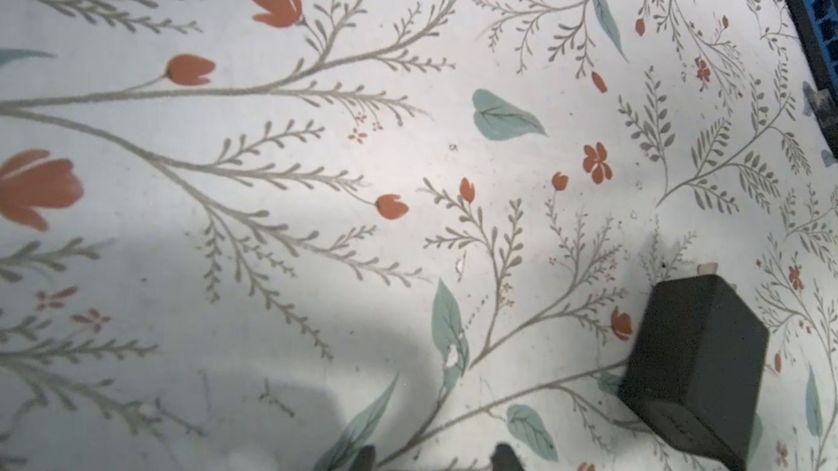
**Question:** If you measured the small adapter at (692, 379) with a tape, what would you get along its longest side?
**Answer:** 57 millimetres.

